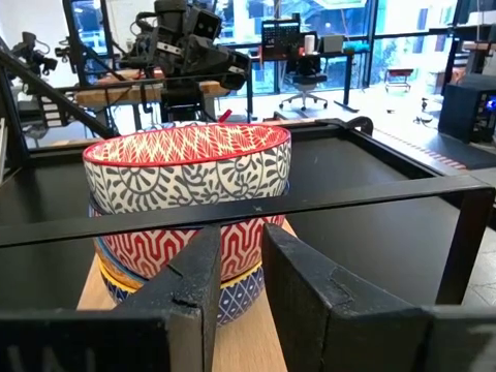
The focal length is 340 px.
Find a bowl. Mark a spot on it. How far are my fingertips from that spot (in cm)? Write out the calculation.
Where the fingertips would meet: pixel (249, 243), depth ~ 10.9 cm
Bowl: pixel (214, 163), depth ~ 15.4 cm
Ahead = object depth - fingertip depth = 15.4 - 10.9 = 4.5 cm
Right of the fingertips ~ -1.2 cm
Down from the fingertips ~ -2.9 cm
Total distance = sqrt(ahead**2 + right**2 + down**2) = sqrt(4.5**2 + (-1.2)**2 + (-2.9)**2) = 5.5 cm
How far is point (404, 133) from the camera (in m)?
3.743
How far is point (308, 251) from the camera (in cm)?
8.4
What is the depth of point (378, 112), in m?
4.635
